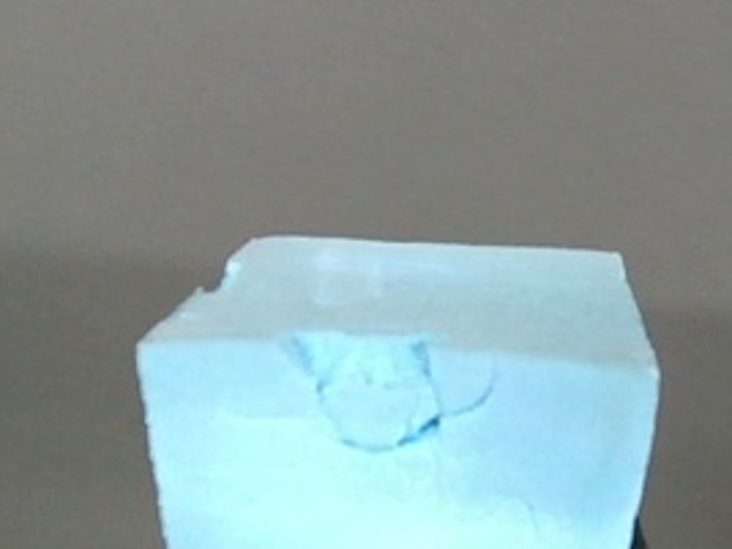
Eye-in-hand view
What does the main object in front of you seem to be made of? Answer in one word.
Foam
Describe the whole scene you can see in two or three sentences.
A light blue block with a flat top fills much of the lower part of the view. Its front edge has a chipped or cracked patch, and there is a small notch at the left side of its top. Behind it is a plain, blurry grey-brown surface, with a small dark shape at the lower right.
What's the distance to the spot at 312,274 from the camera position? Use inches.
Close to 5.4 inches.
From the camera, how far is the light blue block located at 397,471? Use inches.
4.8 inches.
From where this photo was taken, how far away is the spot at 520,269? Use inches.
Roughly 5.5 inches.
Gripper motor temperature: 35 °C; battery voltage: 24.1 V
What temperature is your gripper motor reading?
35 °C
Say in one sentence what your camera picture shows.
A pale blue, box-shaped block with a damaged front edge is seen against a plain grey-brown background.
